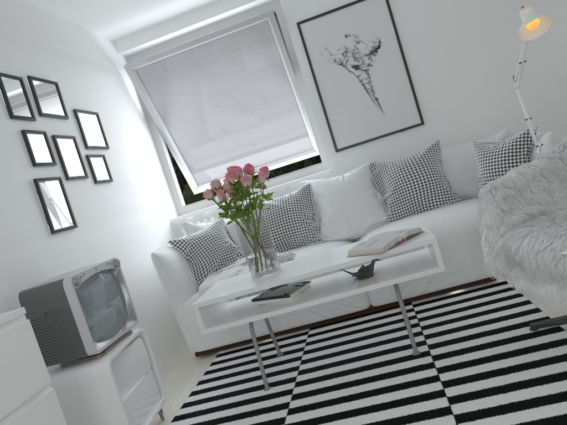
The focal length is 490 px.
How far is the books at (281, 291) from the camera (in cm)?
256.8
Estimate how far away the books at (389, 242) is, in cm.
240.0
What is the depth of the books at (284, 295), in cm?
256.3
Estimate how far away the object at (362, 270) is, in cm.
247.6
